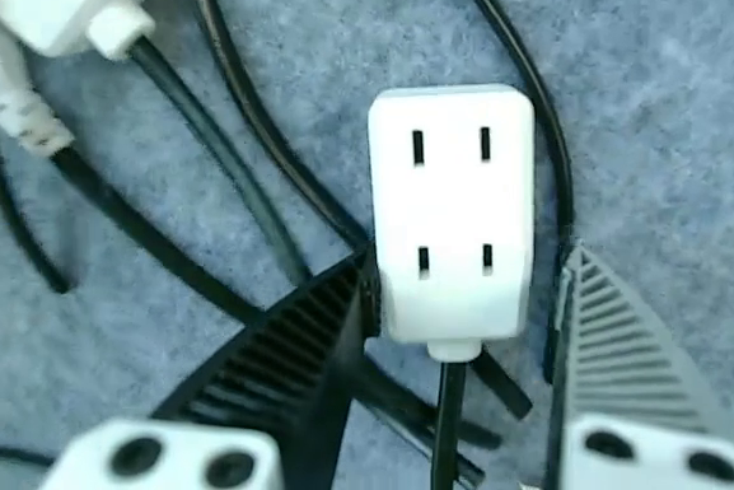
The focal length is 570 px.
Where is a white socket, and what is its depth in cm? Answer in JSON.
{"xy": [450, 218], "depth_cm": 11.0}
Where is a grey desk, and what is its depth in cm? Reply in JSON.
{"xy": [687, 32], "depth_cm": 10.9}
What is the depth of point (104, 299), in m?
0.148
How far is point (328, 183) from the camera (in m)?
0.129
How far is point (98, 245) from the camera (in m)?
0.143
